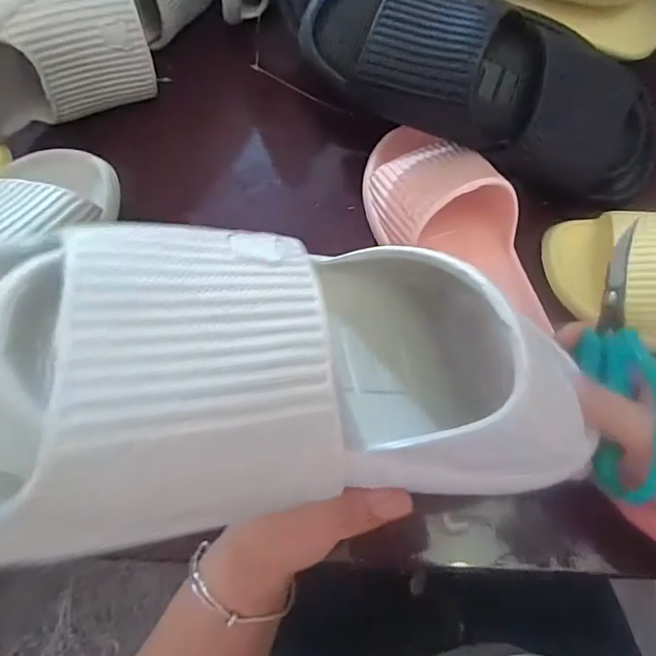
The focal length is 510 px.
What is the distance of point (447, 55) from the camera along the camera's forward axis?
0.316 meters

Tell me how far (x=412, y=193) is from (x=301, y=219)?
3.96 inches

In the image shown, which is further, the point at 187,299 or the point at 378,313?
the point at 378,313

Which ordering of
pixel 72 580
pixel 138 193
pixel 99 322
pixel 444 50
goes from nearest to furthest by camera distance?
pixel 99 322 < pixel 444 50 < pixel 138 193 < pixel 72 580

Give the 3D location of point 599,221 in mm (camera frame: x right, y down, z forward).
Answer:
(213, -86, 372)

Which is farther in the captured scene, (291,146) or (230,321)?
(291,146)

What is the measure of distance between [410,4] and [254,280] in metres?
0.266

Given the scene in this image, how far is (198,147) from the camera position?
57.3 centimetres

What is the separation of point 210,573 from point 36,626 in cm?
94.4

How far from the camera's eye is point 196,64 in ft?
1.717

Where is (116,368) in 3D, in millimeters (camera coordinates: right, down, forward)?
(-59, 9, 153)

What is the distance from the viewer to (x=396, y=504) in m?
0.207

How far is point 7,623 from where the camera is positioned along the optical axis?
3.332ft

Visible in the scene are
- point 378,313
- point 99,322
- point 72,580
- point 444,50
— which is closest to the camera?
point 99,322

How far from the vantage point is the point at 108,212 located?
1.300 feet

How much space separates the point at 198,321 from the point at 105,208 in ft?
0.894

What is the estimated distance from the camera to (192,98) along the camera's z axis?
21.33 inches

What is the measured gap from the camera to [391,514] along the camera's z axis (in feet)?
0.680

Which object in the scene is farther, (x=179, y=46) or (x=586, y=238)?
(x=179, y=46)

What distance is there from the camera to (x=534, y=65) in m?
0.357

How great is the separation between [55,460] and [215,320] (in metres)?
0.057

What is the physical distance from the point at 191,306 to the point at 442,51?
0.856 feet

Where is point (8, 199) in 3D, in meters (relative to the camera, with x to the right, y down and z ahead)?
(-0.216, -0.092, 0.364)
